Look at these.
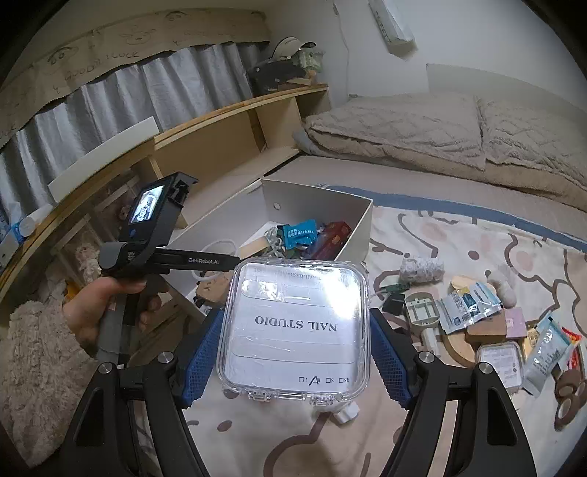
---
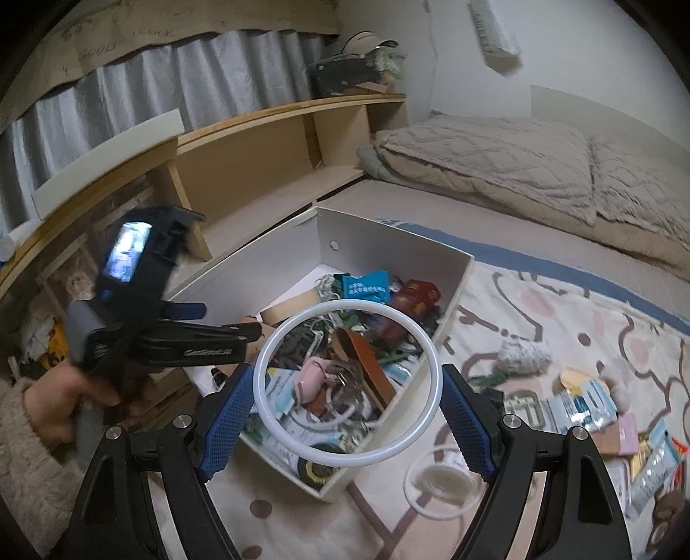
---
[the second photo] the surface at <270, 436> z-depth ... 9.6in
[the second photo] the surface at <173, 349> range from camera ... 5.3in
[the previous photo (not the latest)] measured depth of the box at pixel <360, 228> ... 12.8in
